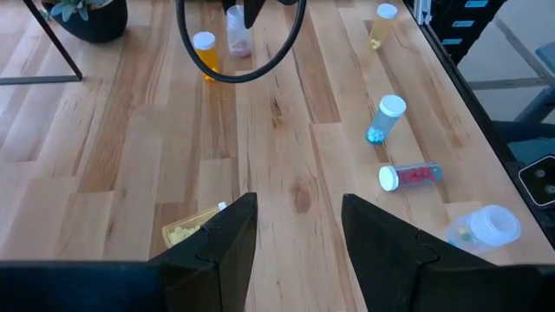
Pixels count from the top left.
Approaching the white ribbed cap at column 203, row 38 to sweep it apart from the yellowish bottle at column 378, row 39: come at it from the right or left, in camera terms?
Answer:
right
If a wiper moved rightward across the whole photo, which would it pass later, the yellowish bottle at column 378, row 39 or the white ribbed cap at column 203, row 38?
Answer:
the yellowish bottle
